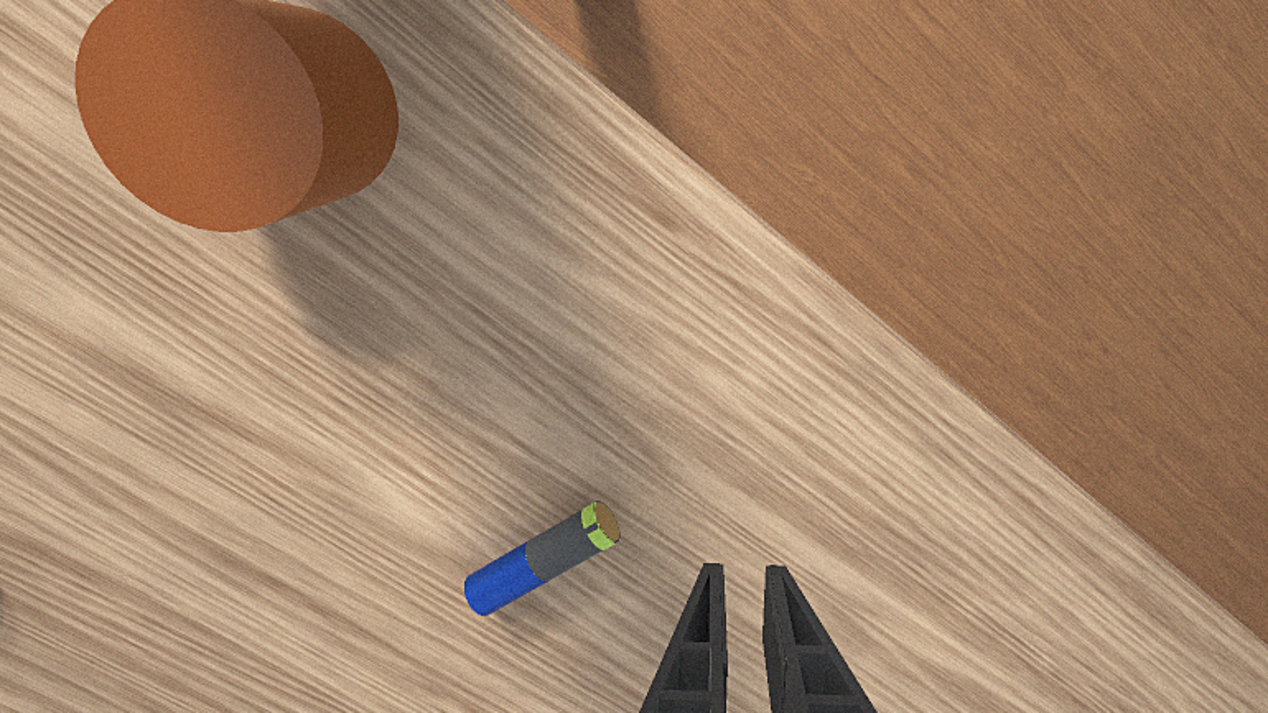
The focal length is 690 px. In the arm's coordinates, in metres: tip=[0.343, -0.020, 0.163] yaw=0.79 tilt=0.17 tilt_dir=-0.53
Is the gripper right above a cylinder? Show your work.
Cylinder: at (233, 106)
Where the gripper would land: (715, 373)
Error right in the image ≈ -0.130 m
Error up in the image ≈ 0.097 m
Image right, in the arm's axes = (cos(yaw), sin(yaw)) = (cos(0.79), sin(0.79)) = (0.704, 0.710)
Image up, in the arm's axes = (-sin(yaw), cos(yaw)) = (-0.710, 0.704)
Move = error right × image right + error up × image up = -0.130 × (0.704, 0.710) + 0.097 × (-0.710, 0.704) = (-0.160, -0.024) m
Target = tip + move = (0.343, -0.020) + (-0.160, -0.024) = (0.183, -0.044) m
Length of the move = √((-0.160)² + (-0.024)²) = 0.162 m
Lined up (within 0.02 m)? 0.162 ≥ 0.02, so no
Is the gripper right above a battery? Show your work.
Battery: at (542, 559)
Where the gripper would land: (715, 373)
Error right in the image ≈ -0.067 m
Error up in the image ≈ -0.072 m
Image right, in the arm's axes = (cos(yaw), sin(yaw)) = (cos(0.79), sin(0.79)) = (0.704, 0.710)
Image up, in the arm's axes = (-sin(yaw), cos(yaw)) = (-0.710, 0.704)
Move = error right × image right + error up × image up = -0.067 × (0.704, 0.710) + (-0.072) × (-0.710, 0.704) = (0.004, -0.098) m
Target = tip + move = (0.343, -0.020) + (0.004, -0.098) = (0.347, -0.118) m
Length of the move = √(0.004² + (-0.098)²) = 0.098 m
Lined up (within 0.02 m)? 0.098 ≥ 0.02, so no
